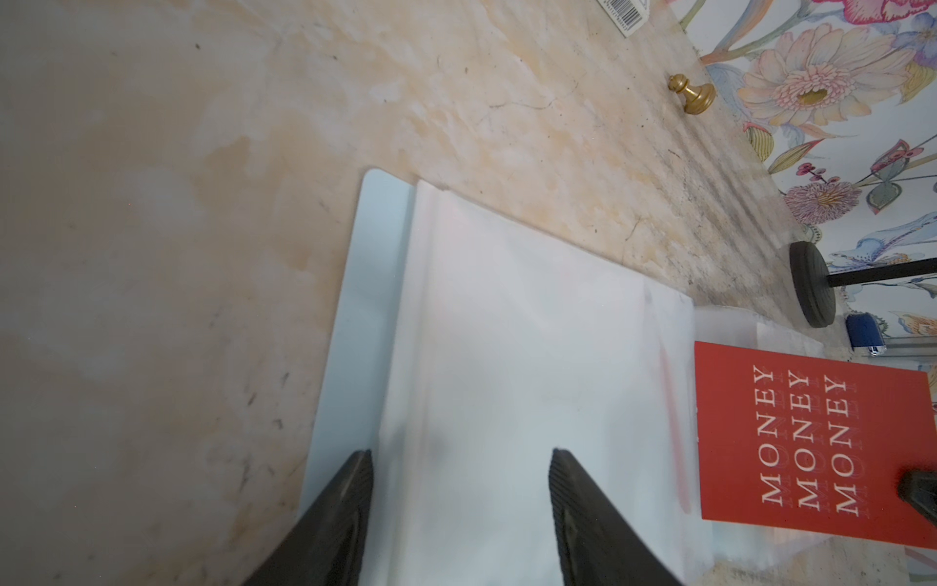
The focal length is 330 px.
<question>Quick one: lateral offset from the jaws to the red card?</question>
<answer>21.1 centimetres to the right</answer>
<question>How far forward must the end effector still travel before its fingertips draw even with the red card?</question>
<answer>~7.6 centimetres</answer>
